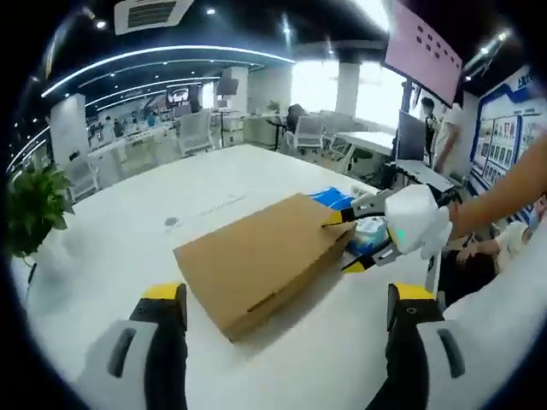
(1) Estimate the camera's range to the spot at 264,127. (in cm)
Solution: 390.1
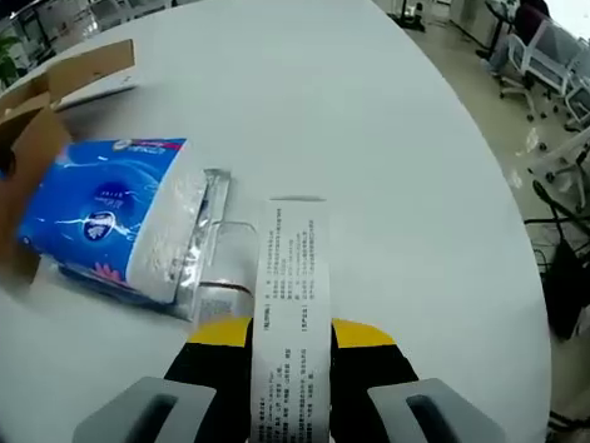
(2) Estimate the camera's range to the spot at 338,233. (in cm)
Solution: 18.2
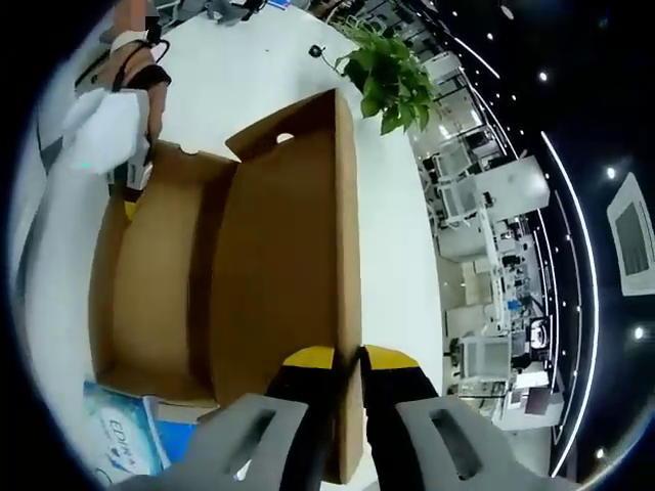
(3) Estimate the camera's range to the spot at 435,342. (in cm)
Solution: 57.6
